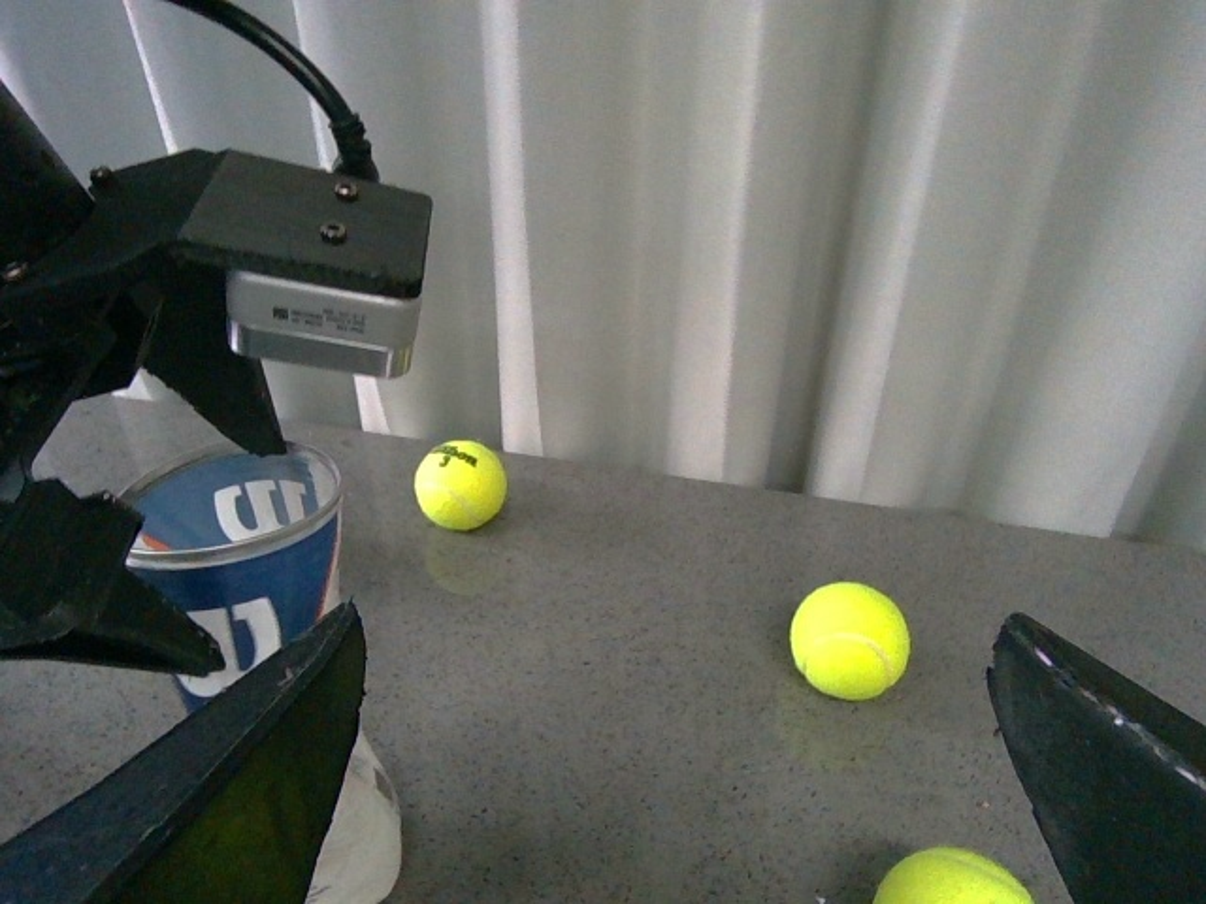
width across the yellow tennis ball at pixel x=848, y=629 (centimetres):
6.6
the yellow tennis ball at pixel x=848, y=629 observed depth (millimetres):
422
